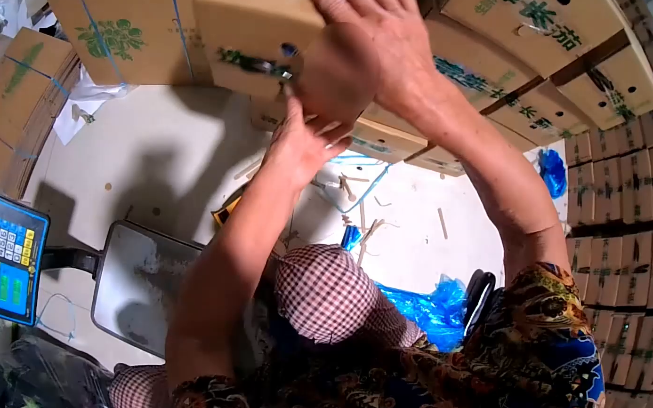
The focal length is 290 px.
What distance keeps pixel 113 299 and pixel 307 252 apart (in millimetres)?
561

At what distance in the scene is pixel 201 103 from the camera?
2.375 ft

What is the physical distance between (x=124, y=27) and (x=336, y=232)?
0.748m

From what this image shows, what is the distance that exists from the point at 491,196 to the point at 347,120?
22.1cm

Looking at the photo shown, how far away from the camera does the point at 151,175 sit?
0.675 m

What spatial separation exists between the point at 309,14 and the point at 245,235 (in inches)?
9.22

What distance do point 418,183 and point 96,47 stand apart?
1.003 meters

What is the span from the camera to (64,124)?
1.919ft

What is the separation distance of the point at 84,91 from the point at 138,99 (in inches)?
7.74

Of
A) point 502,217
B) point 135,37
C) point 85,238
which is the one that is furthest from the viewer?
point 85,238

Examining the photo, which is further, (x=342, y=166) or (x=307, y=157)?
(x=342, y=166)

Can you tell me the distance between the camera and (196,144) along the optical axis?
0.719 metres

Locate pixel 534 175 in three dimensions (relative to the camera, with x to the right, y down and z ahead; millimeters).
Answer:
(219, -24, 242)

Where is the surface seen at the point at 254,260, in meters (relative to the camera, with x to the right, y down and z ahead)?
(-0.078, 0.062, 0.306)

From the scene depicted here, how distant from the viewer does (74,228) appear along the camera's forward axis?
582mm

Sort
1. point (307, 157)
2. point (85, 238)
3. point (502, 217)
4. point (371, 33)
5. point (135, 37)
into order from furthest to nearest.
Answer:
point (85, 238) > point (135, 37) > point (307, 157) > point (502, 217) > point (371, 33)

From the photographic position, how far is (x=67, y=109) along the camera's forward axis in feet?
1.903

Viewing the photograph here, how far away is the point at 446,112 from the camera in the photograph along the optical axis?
22.3cm

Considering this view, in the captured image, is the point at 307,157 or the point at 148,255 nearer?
the point at 307,157

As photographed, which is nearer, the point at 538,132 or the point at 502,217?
the point at 502,217

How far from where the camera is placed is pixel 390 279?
800 millimetres

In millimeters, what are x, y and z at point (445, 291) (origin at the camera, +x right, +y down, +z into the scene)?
(369, 270, 804)

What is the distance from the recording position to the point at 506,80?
371 millimetres
